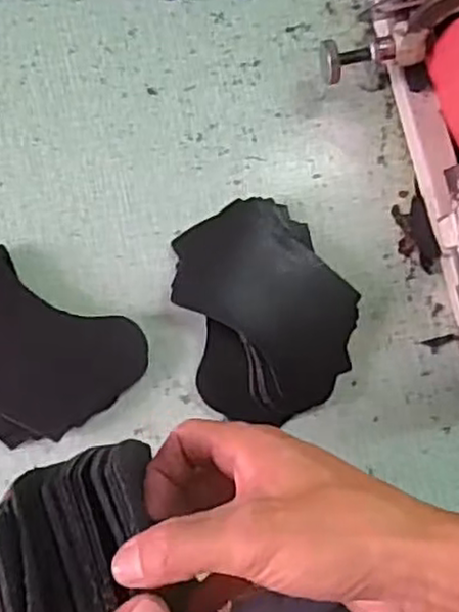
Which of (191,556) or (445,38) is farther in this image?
(445,38)

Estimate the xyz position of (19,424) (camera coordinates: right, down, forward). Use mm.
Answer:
(-119, 67, 393)

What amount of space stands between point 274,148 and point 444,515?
25.0cm

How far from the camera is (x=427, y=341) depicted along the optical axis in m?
0.42

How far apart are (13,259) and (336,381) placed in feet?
0.67

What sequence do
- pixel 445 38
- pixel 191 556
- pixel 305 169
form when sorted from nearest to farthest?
pixel 191 556 < pixel 445 38 < pixel 305 169

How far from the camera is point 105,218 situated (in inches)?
16.45

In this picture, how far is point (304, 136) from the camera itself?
0.43 m

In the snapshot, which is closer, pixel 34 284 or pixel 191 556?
pixel 191 556

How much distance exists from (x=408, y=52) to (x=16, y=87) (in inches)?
9.16

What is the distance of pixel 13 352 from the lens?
1.289ft

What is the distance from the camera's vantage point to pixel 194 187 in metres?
0.42

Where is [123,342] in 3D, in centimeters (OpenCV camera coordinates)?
(-6.1, 2.1, 39.9)

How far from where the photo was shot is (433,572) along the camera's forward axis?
0.25 m

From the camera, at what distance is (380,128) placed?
432 mm

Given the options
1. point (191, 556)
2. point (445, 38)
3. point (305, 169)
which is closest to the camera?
point (191, 556)

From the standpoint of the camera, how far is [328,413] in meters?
0.41

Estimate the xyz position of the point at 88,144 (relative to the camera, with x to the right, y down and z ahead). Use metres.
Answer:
(-0.086, -0.098, 0.421)

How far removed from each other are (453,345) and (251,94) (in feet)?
0.65

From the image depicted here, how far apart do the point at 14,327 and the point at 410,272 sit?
0.24m

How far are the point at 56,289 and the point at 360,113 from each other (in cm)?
21.5

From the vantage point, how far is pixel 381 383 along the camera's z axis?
0.42m

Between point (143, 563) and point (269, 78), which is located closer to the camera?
point (143, 563)
